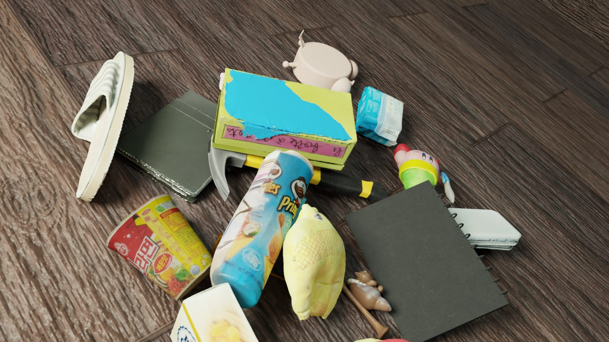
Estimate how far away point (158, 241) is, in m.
0.508
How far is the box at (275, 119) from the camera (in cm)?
71.2
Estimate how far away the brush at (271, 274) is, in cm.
63.0
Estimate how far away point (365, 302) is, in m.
0.624
